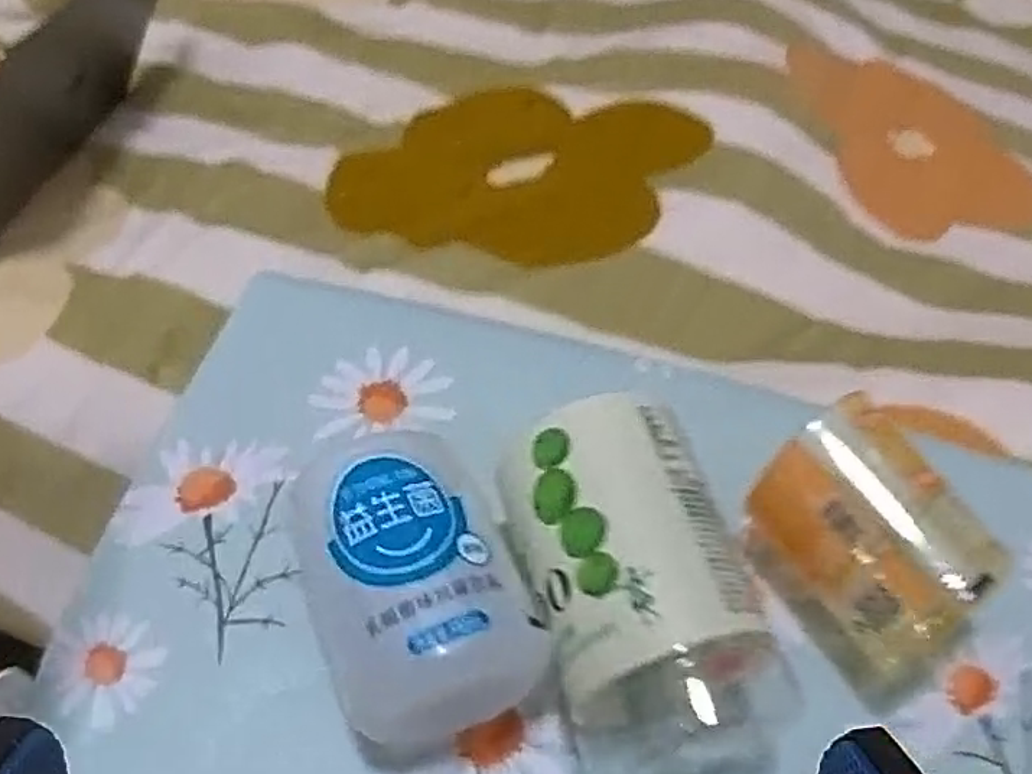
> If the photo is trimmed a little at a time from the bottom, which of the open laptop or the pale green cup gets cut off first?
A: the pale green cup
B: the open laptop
A
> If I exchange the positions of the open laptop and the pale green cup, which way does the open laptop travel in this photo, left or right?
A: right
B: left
A
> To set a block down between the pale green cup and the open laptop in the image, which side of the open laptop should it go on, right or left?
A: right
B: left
A
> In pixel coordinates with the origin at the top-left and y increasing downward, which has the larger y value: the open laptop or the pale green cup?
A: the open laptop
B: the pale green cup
B
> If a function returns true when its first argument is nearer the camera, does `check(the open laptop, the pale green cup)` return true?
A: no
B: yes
A
